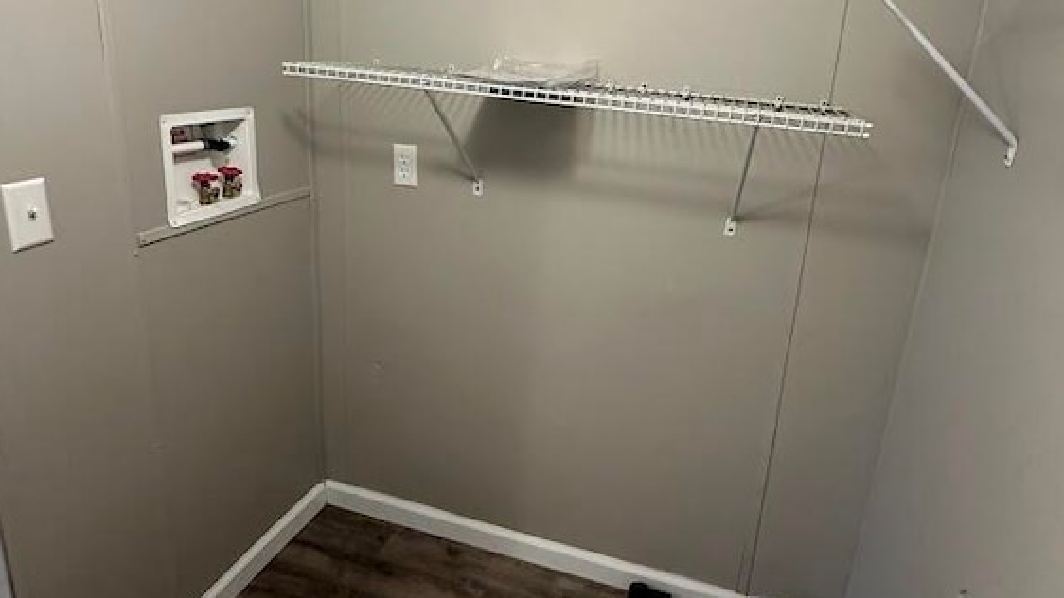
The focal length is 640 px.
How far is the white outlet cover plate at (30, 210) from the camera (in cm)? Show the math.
Opposite edges: (21, 180), (32, 249)
Real size ≈ 13.5 cm
Size in the image = √((32 - 21)² + (249 - 180)²) = 70 px
Distance = focal length × real size / size in the image = 640 × 13.5 / 70 = 123.4 cm
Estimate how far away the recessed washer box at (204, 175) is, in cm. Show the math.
Opposite edges: (201, 111), (210, 220)
Real size ≈ 28.7 cm
Size in the image = √((210 - 201)² + (220 - 111)²) = 109 px
Distance = focal length × real size / size in the image = 640 × 28.7 / 109 = 168.5 cm
